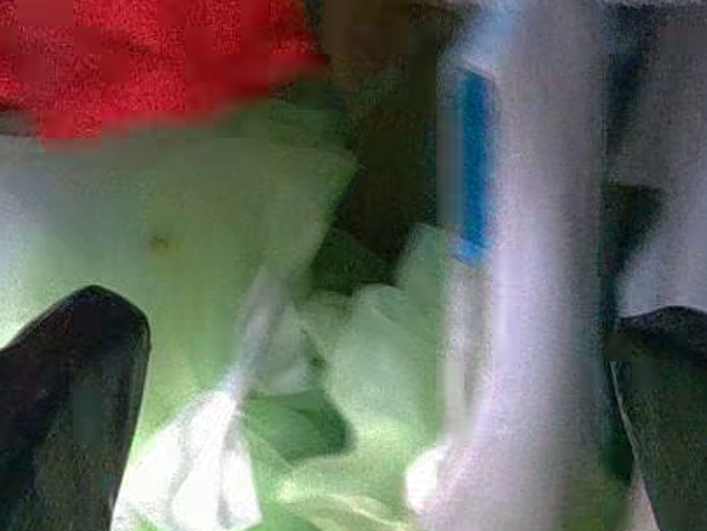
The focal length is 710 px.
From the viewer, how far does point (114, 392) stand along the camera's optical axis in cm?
8.5

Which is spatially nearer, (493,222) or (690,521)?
(690,521)

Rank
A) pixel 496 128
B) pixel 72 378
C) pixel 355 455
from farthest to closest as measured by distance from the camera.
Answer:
pixel 355 455, pixel 496 128, pixel 72 378

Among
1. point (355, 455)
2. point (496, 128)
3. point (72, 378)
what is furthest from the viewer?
point (355, 455)

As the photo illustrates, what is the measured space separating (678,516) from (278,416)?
0.281 m

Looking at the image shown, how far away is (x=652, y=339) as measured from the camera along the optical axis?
0.305 ft

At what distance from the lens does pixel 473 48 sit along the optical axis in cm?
18.0

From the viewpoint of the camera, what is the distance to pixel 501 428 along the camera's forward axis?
0.218 m

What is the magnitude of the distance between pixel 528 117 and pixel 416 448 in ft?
0.394

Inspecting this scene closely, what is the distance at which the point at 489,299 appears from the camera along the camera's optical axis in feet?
0.683

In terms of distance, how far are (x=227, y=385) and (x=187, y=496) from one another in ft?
0.172

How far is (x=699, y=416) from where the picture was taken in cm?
8.1

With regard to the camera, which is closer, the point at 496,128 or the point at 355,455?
the point at 496,128

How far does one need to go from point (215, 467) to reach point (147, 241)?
0.348ft

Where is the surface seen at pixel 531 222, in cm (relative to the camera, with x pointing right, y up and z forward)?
(5.1, 1.2, 20.5)

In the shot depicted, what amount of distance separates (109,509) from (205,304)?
0.229 metres

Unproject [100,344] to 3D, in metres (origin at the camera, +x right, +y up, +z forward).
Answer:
(-0.029, -0.009, 0.080)

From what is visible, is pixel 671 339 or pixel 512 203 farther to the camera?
pixel 512 203

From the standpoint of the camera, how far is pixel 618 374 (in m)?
0.107

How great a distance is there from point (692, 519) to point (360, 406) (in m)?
0.184

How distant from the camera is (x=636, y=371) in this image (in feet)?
0.323

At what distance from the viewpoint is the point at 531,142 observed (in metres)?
0.197

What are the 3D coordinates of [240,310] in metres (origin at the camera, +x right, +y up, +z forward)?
(-0.053, -0.021, 0.327)
